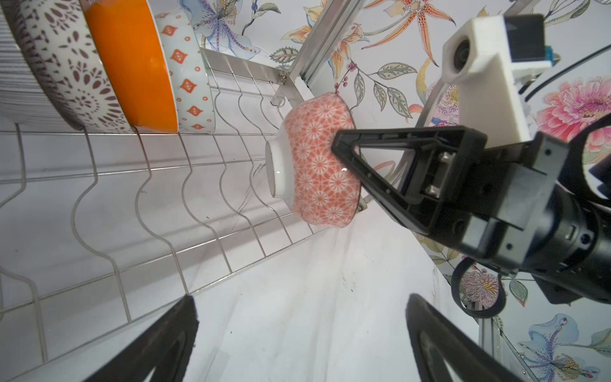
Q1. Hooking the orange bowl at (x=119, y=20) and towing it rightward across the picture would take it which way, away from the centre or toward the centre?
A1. toward the centre

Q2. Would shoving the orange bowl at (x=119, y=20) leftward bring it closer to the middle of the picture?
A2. no

